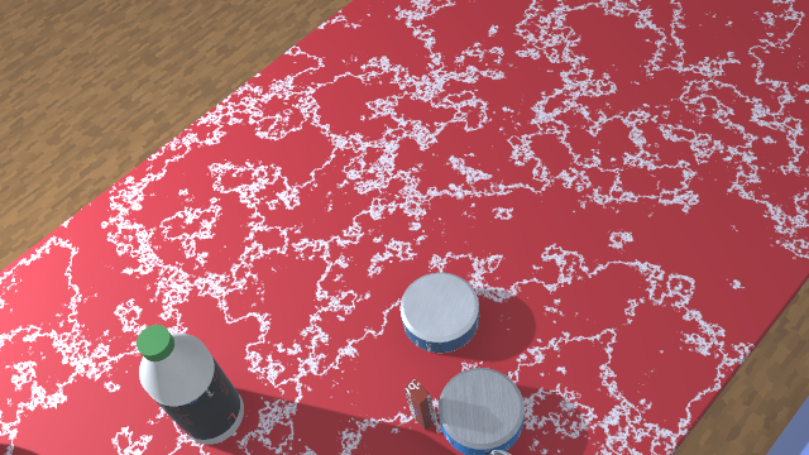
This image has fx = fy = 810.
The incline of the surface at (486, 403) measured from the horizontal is 0 deg.
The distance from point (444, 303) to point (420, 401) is 13.1 cm.
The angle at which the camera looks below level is 56 deg.
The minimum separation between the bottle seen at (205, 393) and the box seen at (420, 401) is 17.9 cm.
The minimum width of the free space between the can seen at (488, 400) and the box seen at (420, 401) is 0.5 cm.
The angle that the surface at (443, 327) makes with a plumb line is 90 deg.
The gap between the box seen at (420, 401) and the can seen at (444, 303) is 6.0 cm.
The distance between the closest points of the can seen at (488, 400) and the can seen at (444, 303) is 3.7 cm.
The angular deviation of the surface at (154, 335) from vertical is 90 deg.
